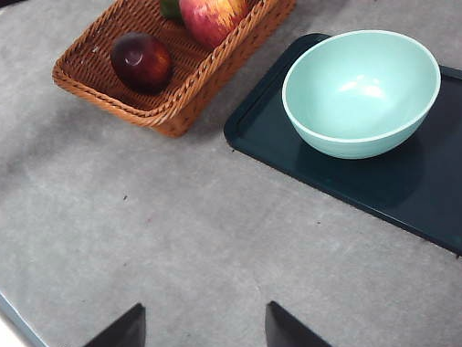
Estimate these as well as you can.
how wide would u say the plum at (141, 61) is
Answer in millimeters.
Probably around 70 millimeters.
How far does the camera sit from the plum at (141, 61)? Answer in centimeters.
That's 44.5 centimeters.
